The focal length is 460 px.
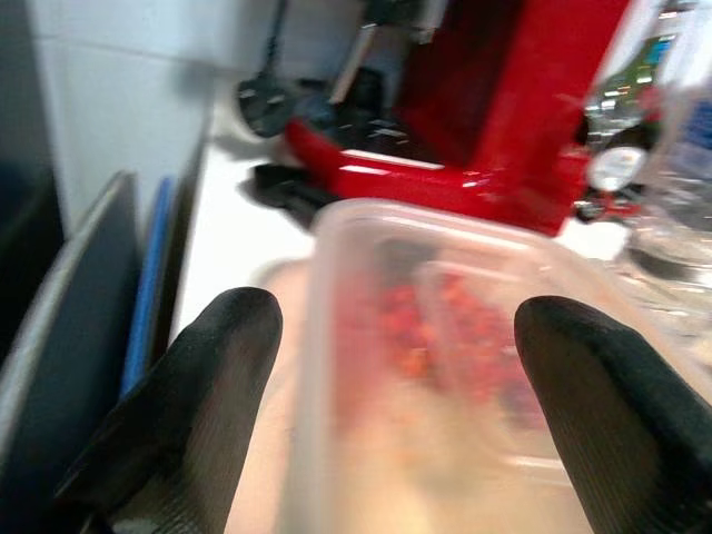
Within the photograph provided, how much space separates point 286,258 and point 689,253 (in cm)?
23.0

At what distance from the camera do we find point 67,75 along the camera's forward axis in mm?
453

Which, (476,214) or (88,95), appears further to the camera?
(88,95)

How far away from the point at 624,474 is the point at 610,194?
46.4cm

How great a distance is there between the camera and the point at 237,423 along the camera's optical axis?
0.250 ft

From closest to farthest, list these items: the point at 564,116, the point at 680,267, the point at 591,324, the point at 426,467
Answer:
the point at 591,324 < the point at 426,467 < the point at 680,267 < the point at 564,116

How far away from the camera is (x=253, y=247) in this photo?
284mm

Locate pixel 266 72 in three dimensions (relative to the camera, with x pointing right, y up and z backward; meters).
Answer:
(-0.074, 0.154, -0.351)

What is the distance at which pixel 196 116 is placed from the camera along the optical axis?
49.7 cm

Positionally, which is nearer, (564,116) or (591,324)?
(591,324)

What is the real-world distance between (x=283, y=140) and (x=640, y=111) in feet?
1.221

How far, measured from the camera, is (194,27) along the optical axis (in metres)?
0.451

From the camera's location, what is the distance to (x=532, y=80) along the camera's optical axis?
324mm

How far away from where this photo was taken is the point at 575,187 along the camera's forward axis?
37.8 cm

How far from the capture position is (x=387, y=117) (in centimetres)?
46.2

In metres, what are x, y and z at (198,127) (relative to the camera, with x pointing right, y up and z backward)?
(-0.182, 0.159, -0.505)

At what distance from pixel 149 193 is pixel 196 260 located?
1.057ft
